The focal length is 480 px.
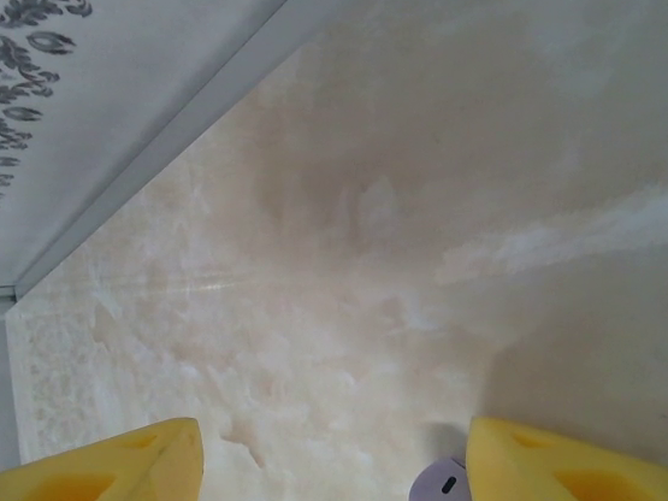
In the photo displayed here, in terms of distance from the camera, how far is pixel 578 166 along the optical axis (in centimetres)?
8.2

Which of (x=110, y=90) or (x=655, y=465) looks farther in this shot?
(x=110, y=90)

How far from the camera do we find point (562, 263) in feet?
0.278

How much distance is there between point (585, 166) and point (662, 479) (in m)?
0.049

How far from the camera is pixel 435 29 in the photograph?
10.2cm

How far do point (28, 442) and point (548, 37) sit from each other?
588 mm

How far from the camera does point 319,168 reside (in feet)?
0.432

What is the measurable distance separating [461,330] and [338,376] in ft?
0.139

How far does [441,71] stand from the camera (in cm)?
10.2

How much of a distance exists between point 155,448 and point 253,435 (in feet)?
0.305

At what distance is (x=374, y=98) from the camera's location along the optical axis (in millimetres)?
116

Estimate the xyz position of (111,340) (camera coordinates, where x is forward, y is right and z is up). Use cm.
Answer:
(26.8, -12.7, -5.1)

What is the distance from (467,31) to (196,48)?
125mm

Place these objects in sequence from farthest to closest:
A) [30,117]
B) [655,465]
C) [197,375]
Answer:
1. [30,117]
2. [197,375]
3. [655,465]

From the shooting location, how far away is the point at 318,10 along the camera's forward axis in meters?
0.138

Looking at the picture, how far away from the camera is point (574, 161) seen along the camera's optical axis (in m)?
0.083

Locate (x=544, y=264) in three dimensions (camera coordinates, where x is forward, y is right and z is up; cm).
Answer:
(8.7, 3.9, -0.3)

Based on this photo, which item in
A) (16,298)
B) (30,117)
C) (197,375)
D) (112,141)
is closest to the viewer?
(197,375)

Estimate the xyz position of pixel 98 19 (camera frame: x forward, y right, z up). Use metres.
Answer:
(0.166, -0.083, 0.081)

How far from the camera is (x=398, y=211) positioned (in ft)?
0.367

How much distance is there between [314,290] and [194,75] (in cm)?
11.8

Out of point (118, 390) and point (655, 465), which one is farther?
point (118, 390)

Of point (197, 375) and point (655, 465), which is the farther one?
point (197, 375)
